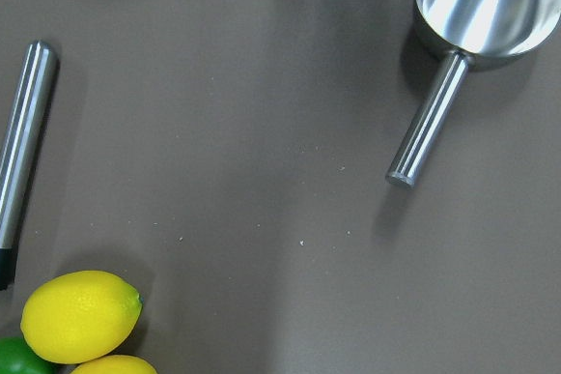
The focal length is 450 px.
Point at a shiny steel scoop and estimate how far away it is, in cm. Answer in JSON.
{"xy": [471, 32], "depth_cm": 31.0}
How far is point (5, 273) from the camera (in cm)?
36.8
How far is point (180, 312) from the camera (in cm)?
36.1
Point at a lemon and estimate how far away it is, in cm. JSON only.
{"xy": [81, 314], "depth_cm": 31.4}
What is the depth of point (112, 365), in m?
0.322
